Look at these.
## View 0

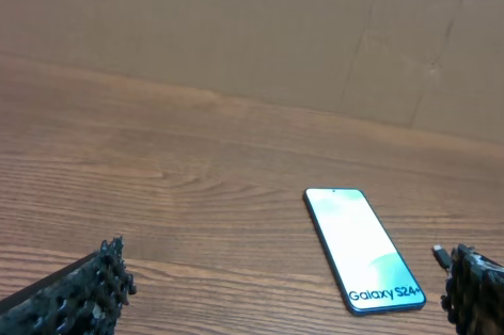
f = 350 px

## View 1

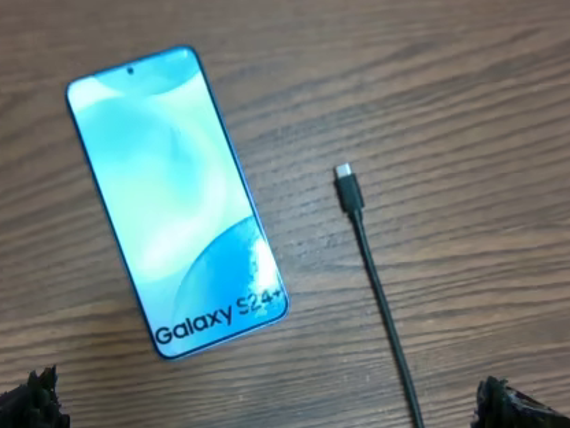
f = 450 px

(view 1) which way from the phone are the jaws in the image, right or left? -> right
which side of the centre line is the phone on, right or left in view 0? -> right
